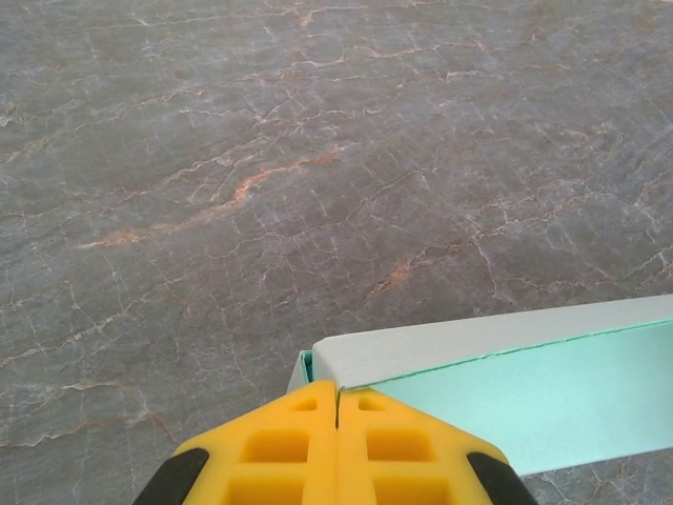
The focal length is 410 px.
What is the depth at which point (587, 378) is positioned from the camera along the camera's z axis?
0.409 ft

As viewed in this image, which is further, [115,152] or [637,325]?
[115,152]

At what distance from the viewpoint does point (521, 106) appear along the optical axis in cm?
35.4

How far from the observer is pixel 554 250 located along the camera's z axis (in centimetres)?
28.1

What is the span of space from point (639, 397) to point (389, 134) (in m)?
0.23

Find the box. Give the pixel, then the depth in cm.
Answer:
[505,389], 11.8 cm

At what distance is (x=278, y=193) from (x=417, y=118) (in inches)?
5.34

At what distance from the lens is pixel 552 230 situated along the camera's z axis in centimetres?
28.9

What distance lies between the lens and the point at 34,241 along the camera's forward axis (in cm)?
23.1

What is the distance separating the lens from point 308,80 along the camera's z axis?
13.00 inches

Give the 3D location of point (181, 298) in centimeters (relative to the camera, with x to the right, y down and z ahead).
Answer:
(-8.2, 2.5, 22.7)

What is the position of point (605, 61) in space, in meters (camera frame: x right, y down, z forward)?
(0.273, -0.191, 0.408)

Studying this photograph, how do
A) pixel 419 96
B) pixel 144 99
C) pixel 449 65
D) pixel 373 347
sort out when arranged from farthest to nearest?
1. pixel 449 65
2. pixel 419 96
3. pixel 144 99
4. pixel 373 347

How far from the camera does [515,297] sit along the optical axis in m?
0.26

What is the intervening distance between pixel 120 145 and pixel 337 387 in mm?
253

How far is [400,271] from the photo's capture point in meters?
0.26

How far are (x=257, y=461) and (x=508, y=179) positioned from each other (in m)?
0.29

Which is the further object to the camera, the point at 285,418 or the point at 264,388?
the point at 264,388
